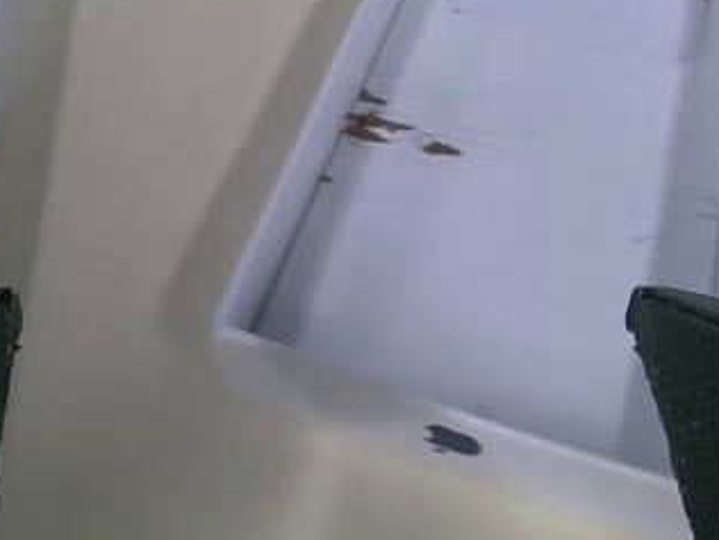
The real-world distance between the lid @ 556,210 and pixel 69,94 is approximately 0.121 meters.
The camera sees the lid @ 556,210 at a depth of 0.209 meters.
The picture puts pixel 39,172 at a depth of 0.205 meters.
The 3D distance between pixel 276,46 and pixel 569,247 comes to 0.090 meters.
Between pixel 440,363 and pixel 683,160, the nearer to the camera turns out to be pixel 440,363.
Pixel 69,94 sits 0.219 meters from the camera.
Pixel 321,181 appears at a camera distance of 0.208 meters.
